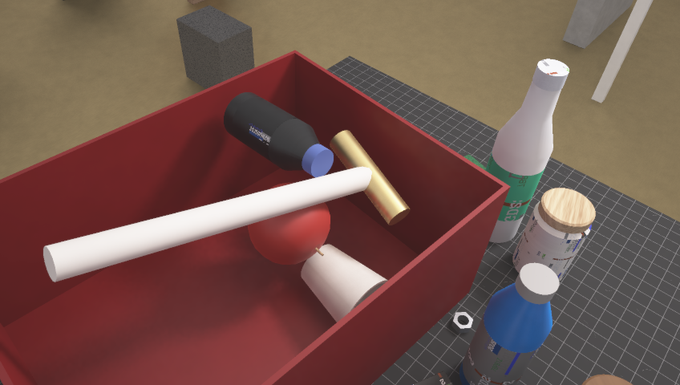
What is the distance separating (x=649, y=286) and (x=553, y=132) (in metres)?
1.821

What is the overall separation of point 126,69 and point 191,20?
1.514 feet

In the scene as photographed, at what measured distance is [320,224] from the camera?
52.2cm

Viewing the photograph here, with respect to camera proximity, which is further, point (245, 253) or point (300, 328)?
point (245, 253)

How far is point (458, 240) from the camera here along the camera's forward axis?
1.525 feet

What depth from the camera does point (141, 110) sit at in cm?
228.9

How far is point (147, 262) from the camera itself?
0.613 meters

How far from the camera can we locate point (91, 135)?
2161 mm

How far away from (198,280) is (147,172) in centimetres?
13.1

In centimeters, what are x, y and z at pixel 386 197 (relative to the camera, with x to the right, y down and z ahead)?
(4.7, 0.5, 53.8)

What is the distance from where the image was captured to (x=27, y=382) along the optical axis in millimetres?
434

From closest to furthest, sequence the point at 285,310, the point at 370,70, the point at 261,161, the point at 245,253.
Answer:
the point at 285,310, the point at 245,253, the point at 261,161, the point at 370,70

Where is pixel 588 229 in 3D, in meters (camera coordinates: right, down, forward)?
(0.261, 0.039, 0.564)

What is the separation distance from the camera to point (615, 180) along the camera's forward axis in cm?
212.9

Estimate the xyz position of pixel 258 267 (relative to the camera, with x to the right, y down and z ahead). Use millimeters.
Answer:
(-93, 86, 615)

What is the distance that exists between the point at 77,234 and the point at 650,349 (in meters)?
0.611

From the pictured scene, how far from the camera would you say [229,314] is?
57.1 centimetres

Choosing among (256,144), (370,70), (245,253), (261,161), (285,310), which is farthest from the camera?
(370,70)

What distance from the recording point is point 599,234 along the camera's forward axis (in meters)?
0.681

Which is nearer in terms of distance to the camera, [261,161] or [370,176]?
[370,176]

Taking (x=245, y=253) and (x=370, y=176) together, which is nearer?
(x=370, y=176)

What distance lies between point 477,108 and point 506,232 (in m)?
1.864

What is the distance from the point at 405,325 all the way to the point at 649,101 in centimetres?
252.1
